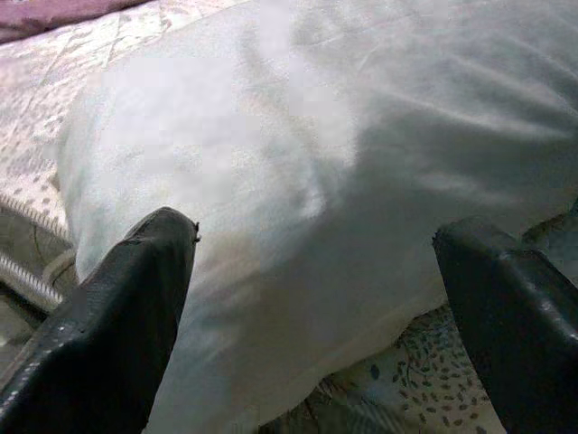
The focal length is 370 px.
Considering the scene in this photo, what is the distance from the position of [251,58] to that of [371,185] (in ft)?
0.325

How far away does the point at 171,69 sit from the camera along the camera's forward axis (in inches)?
8.37

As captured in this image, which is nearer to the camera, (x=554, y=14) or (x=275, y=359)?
(x=275, y=359)

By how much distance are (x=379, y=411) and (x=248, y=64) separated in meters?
0.213

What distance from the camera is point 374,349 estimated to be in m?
0.218

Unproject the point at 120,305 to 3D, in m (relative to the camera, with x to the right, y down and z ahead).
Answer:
(-0.028, 0.015, 0.061)

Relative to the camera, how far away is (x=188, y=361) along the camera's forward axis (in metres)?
0.124

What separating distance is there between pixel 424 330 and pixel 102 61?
2.413ft

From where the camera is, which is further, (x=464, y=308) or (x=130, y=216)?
(x=130, y=216)

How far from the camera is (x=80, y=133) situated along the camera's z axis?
0.722 ft

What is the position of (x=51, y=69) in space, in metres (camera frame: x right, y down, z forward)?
(-0.441, -0.267, 0.692)

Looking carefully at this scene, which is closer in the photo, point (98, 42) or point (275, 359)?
point (275, 359)

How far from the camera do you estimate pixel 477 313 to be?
0.080 m

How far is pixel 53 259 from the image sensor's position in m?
0.350

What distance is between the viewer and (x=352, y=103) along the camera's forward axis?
0.169 meters

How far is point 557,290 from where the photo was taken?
0.205 ft

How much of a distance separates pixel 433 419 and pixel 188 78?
0.238 m

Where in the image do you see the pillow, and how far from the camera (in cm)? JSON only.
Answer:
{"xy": [343, 136], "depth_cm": 15.7}
